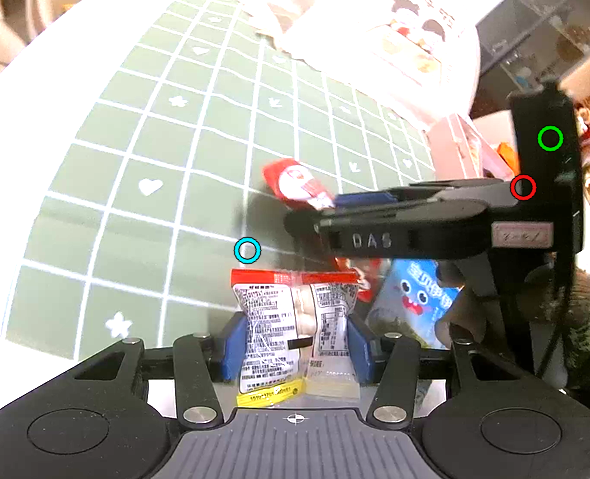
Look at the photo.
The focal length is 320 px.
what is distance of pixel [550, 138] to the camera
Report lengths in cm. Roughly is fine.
10
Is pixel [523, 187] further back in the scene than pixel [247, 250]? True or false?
False
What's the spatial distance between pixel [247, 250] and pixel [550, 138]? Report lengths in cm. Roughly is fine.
20
